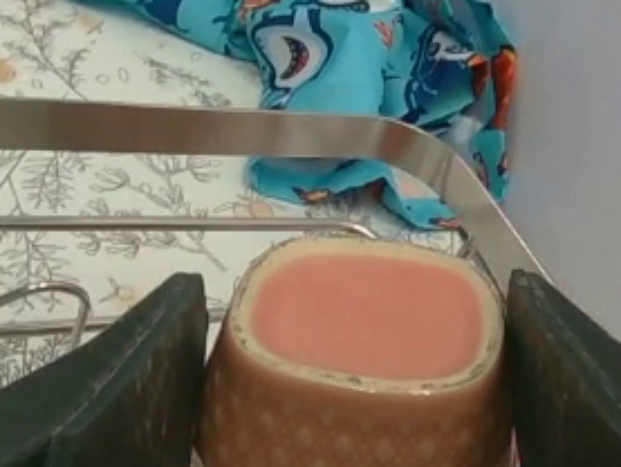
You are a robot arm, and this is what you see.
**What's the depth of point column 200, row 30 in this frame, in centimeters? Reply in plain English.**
About 44.6 centimeters.

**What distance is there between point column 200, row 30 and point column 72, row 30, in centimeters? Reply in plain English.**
Estimated: 6.2 centimeters.

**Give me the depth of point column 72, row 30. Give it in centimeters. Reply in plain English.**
Roughly 42.9 centimeters from the viewpoint.

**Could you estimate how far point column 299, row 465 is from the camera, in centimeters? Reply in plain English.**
Somewhere near 12.1 centimeters.

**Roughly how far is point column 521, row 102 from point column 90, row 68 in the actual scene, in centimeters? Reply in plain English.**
Looks like 20.0 centimeters.

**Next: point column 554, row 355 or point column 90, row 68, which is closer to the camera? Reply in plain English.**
Point column 554, row 355 is the nearer one.

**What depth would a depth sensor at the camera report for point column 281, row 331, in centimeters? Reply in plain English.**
Its depth is about 13.1 centimeters.

